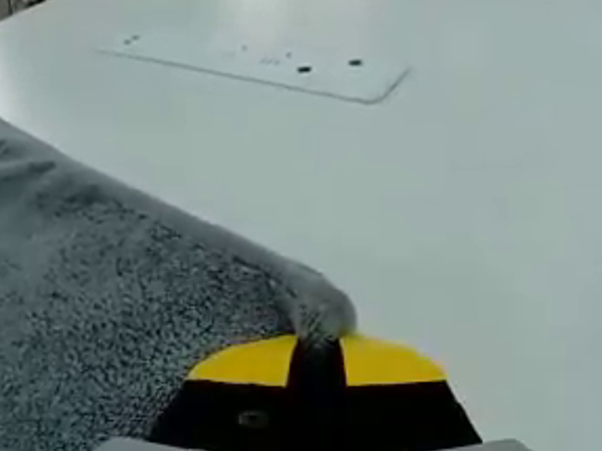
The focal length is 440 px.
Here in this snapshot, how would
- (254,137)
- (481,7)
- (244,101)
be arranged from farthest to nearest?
(481,7) → (244,101) → (254,137)

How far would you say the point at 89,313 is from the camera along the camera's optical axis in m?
0.137

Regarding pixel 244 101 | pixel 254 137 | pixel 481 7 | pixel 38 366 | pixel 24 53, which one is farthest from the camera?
pixel 24 53

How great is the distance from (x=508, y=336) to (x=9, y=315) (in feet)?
0.556

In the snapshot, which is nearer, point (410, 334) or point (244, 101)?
point (410, 334)

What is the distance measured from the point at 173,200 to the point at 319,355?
0.105m

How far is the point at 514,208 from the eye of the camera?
0.532 feet

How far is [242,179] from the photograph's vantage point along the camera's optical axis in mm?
196

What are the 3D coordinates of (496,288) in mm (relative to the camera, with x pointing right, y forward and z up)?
(64, 138, -23)

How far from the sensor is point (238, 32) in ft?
1.131

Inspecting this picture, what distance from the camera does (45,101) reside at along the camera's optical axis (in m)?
0.290

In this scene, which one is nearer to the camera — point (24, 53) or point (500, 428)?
point (500, 428)

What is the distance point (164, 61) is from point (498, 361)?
304mm

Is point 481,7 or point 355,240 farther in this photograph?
point 481,7

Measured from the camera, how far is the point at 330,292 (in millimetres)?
130

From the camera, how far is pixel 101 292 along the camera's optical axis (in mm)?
143

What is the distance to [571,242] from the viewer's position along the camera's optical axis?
0.145 metres

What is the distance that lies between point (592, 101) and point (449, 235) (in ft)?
0.480

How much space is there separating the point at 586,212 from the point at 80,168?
8.89 inches

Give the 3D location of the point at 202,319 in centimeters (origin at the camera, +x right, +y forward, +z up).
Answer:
(-3.0, 13.3, -3.0)

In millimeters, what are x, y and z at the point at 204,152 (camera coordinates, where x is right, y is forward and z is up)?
(-48, 214, 36)

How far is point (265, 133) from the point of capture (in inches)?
8.71

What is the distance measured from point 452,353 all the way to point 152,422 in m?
0.087
